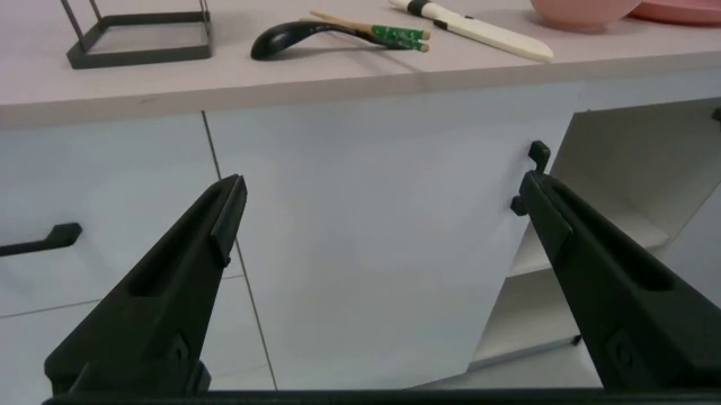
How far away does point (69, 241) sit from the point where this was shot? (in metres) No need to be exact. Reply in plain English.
The distance between the lens and point (69, 241) is 0.34 metres.
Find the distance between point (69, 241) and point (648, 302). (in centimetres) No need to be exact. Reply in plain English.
Point (648, 302) lies at a distance from point (69, 241) of about 43 centimetres.
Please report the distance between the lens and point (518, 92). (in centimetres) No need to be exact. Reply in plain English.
The estimated depth of point (518, 92) from the camera is 38 centimetres.
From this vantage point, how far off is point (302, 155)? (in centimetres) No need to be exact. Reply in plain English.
Point (302, 155) appears at a camera distance of 37 centimetres.
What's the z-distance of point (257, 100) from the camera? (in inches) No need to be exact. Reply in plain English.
The camera is separated from point (257, 100) by 12 inches.
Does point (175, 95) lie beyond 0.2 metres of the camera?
Yes
